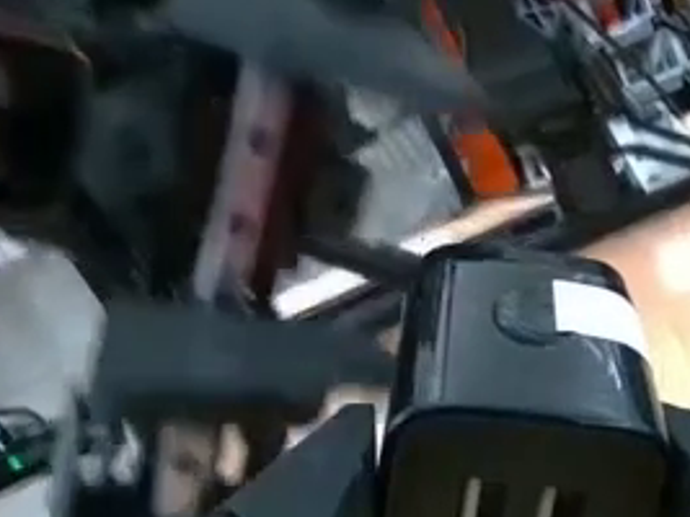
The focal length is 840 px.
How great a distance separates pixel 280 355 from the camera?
0.17 metres

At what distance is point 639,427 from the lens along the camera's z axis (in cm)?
8.9

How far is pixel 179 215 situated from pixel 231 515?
127 millimetres

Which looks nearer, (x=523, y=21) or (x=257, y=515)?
(x=257, y=515)

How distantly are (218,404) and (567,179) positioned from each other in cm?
47.0

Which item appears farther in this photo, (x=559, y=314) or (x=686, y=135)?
(x=686, y=135)

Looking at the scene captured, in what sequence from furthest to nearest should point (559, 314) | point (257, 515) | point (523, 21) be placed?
point (523, 21) → point (559, 314) → point (257, 515)

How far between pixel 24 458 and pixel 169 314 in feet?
2.17

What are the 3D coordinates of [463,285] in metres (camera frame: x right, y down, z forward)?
(0.016, 0.004, 0.112)

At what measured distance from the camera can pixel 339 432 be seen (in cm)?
9.5

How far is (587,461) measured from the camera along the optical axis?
9.0 centimetres

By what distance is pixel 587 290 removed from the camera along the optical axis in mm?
110

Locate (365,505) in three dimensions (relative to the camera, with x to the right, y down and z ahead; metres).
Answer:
(0.002, 0.026, 0.086)

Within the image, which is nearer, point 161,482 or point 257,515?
point 257,515

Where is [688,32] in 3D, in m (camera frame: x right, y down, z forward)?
(0.900, -0.591, 2.148)

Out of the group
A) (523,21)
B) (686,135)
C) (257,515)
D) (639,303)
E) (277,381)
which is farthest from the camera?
(686,135)

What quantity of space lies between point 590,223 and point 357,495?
1.790 ft

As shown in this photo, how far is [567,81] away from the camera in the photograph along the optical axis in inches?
21.62

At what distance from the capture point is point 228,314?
0.19 m

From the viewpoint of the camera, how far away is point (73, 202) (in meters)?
0.20

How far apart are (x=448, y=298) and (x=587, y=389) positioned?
0.02m

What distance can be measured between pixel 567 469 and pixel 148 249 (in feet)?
0.42

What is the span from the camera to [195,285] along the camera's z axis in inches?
7.70
